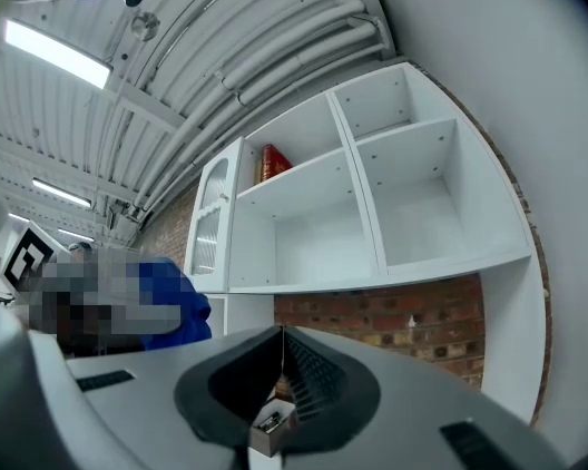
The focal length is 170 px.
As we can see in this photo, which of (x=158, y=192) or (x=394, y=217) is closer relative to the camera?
(x=394, y=217)

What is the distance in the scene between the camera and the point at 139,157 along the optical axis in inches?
67.03

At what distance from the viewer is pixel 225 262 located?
47.6 centimetres

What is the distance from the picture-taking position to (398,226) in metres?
0.494

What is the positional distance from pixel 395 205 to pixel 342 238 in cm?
21.4

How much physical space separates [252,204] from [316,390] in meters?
0.602

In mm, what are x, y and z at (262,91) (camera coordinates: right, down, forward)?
(-204, -971, 946)

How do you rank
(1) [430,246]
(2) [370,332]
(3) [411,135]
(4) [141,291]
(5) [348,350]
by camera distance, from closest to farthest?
(5) [348,350], (4) [141,291], (3) [411,135], (1) [430,246], (2) [370,332]

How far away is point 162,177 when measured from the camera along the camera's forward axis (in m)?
2.025

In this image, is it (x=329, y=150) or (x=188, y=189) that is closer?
(x=329, y=150)

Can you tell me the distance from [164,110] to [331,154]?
179.4 centimetres

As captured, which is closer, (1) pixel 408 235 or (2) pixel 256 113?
(1) pixel 408 235

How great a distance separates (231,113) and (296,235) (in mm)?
1116

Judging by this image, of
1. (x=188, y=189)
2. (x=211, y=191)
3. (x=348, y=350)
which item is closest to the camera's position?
(x=348, y=350)

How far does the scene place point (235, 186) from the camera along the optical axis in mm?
585

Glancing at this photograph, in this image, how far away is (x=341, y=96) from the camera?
499 millimetres

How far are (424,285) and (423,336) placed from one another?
0.531 ft

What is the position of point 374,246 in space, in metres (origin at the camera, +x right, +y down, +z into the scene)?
(0.148, 0.020, 0.292)

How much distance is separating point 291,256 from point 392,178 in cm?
45.8

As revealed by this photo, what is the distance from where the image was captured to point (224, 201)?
572 millimetres

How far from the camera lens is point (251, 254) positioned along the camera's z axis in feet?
1.904

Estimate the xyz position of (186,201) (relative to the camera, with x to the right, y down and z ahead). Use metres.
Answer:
(-1.227, -0.405, 1.723)

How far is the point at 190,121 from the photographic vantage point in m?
1.097
